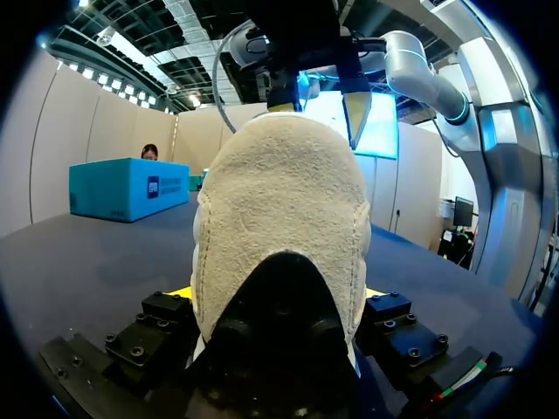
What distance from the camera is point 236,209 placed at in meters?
0.069

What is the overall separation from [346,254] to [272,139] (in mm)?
55

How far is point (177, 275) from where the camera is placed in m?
0.166

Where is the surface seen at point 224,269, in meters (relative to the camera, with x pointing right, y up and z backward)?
(-0.020, -0.021, -0.065)

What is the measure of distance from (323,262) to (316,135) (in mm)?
51

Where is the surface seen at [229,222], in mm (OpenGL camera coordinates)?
(-18, -3, -69)

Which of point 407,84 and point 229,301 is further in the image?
point 407,84

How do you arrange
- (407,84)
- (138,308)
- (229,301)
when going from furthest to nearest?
1. (407,84)
2. (138,308)
3. (229,301)

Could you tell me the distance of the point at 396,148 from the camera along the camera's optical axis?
1.306 m

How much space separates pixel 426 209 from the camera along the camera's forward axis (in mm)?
2034

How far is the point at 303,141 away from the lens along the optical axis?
0.230 ft

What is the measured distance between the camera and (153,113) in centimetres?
187.7

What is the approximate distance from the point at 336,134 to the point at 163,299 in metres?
0.114

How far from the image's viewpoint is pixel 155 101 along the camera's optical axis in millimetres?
3987

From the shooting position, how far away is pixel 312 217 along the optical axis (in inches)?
2.70

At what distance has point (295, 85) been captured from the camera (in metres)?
0.132

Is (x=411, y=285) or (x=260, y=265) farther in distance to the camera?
(x=411, y=285)

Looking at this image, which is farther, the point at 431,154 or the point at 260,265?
the point at 431,154

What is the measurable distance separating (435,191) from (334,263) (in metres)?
2.994

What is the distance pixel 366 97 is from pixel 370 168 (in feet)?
6.224

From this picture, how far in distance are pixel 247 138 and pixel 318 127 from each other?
3.1 centimetres

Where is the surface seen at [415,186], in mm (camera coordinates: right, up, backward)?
(1888, 378, -2005)

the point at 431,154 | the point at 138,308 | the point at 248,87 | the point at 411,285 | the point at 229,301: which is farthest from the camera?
the point at 248,87
